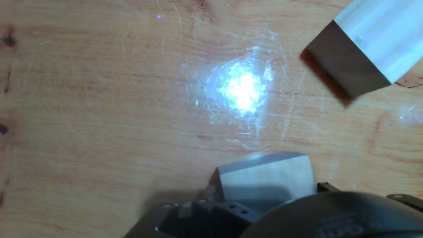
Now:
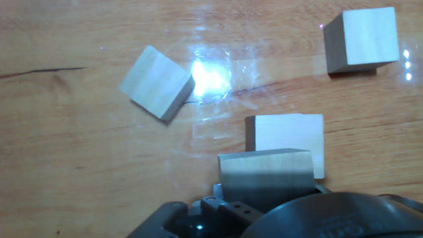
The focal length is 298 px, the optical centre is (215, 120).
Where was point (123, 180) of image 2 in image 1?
hidden
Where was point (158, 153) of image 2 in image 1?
[325, 144]
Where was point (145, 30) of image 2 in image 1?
out of view
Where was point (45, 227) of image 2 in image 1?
[127, 217]
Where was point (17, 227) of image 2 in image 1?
[82, 208]
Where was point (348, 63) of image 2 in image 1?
out of view
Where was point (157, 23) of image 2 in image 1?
out of view
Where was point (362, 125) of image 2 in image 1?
out of view
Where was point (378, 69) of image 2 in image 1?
out of view
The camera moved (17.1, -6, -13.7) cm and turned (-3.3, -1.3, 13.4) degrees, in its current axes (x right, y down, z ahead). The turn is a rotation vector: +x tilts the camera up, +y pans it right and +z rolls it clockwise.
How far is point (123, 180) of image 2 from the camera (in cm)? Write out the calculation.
In image 1: hidden, so can't triangulate
Depth by eye: about 38.5 cm
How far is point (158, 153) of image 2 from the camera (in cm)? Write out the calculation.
In image 1: (325, 144)
Lens distortion: small
Corrected for the turn = (325, 144) rotated by (3.3, 1.3, -13.4) degrees = (333, 100)
Disparity in x = 333 - 158 = 175 px
Pixels from centre = 333 - 215 = 118 px
Depth = (focal length * move right - pixels from centre * move ahead) / disparity = (298 * 17.1 - 118 * (-13.7)) / 175 = (5095.8 - (-1616.6)) / 175 = 6712.4 / 175 = 38.4 cm
